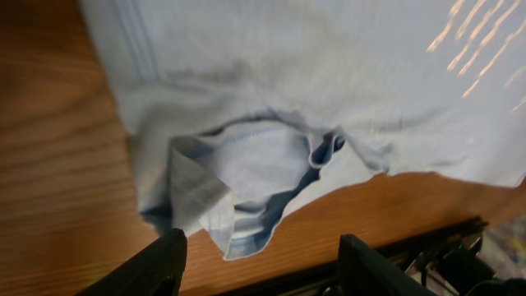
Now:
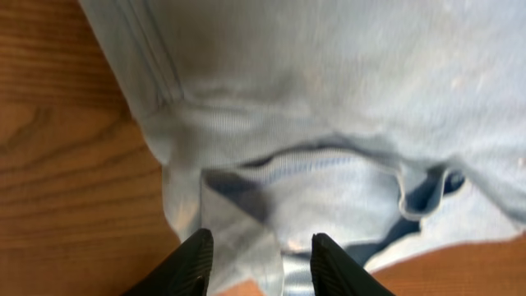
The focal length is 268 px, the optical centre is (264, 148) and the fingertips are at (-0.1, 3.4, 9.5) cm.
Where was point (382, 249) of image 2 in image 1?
[295, 195]
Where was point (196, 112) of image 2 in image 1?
[169, 90]
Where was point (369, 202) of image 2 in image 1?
[287, 161]
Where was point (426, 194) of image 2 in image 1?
[322, 153]
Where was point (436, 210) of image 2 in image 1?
[329, 162]
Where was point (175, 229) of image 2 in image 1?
[140, 192]
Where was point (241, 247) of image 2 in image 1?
[208, 201]
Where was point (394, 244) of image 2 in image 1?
[303, 190]
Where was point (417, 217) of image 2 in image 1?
[319, 167]
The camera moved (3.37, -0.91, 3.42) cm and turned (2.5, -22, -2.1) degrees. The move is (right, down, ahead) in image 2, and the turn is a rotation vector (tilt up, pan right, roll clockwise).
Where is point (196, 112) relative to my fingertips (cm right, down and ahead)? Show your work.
In image 1: (169, 90)
Lens distortion: small
With the camera's turn undone = (169, 90) rotated by (-2.5, 22, 2.1) degrees = (278, 104)
Shift in x = 278 - 196 = 82 px
Pixels from centre = 278 - 264 = 14 px
Depth = (focal length × move right - pixels from centre × move ahead) / shift = (268 × 3.37 - 14 × 3.42) / 82 = (903.16 - 47.88) / 82 = 855.28 / 82 = 10.4 cm
Right of the camera = (x - centre x) × depth / focal length = (196 - 264) × 10.4 / 268 = -2.6 cm
Down from the camera = (y - centre y) × depth / focal length = (112 - 148) × 10.4 / 268 = -1.4 cm
Offset = (right, down, depth) - fingertips = (-2.6, -1.4, 10.4) - (-0.1, 3.4, 9.5) = (-2.5, -4.8, 0.9) cm
Between the fingers? no
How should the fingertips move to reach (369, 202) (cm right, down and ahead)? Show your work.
In image 1: (287, 161)
Lens distortion: small
With the camera's turn undone = (287, 161) rotated by (-2.5, 22, 2.1) degrees = (399, 178)
Shift in x = 399 - 369 = 30 px
Pixels from centre = 399 - 264 = 135 px
Depth = (focal length × move right - pixels from centre × move ahead) / shift = (268 × 3.37 - 135 × 3.42) / 30 = (903.16 - 461.7) / 30 = 441.46 / 30 = 14.7 cm
Right of the camera = (x - centre x) × depth / focal length = (369 - 264) × 14.7 / 268 = 5.8 cm
Down from the camera = (y - centre y) × depth / focal length = (202 - 148) × 14.7 / 268 = 3.0 cm
Offset = (right, down, depth) - fingertips = (5.8, 3.0, 14.7) - (-0.1, 3.4, 9.5) = (5.9, -0.4, 5.2) cm
Between the fingers? no
